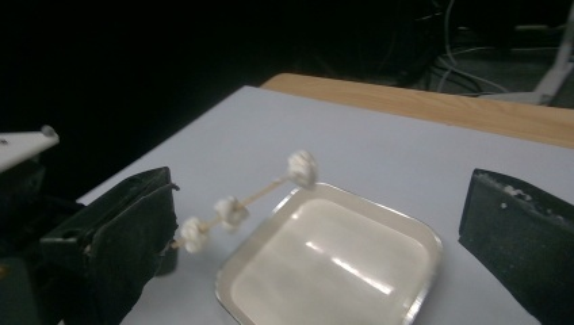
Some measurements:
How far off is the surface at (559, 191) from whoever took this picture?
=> 0.246 m
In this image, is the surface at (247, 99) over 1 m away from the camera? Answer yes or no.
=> no
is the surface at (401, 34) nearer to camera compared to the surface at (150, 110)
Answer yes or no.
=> no
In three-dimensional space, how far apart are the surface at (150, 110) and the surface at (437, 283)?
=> 0.853 m
